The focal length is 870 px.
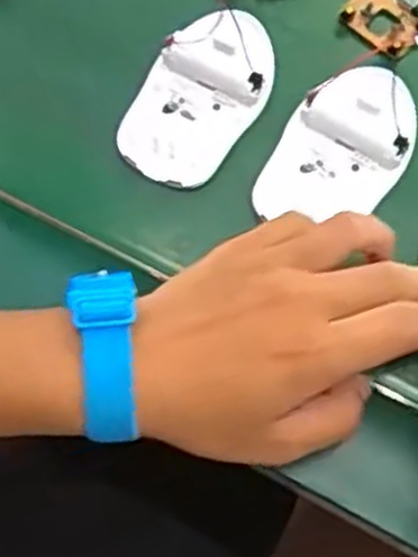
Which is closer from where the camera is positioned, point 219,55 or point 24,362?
point 24,362

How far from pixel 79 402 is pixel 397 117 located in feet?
0.682

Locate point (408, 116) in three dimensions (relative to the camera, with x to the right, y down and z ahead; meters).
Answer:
(0.097, -0.080, 0.427)

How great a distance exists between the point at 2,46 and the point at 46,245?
0.119m

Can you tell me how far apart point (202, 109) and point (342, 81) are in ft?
0.231

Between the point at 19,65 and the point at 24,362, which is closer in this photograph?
the point at 24,362

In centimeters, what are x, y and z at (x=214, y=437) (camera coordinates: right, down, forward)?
(0.2, 6.3, 35.3)

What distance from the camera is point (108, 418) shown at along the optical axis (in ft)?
1.147

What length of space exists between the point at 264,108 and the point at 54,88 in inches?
4.33

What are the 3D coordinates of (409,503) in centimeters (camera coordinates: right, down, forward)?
(8.6, 9.6, 39.0)

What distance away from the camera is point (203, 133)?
0.436m

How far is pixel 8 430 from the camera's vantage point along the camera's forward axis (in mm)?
358

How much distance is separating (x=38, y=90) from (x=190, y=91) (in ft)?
0.263

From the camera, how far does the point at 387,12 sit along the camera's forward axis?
0.454 meters

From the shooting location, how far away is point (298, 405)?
0.355 m

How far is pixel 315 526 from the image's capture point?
1.095m

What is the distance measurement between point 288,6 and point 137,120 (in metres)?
0.106

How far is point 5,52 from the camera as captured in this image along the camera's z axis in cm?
45.0

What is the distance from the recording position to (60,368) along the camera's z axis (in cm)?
34.4

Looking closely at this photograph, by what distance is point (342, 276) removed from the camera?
1.178 feet
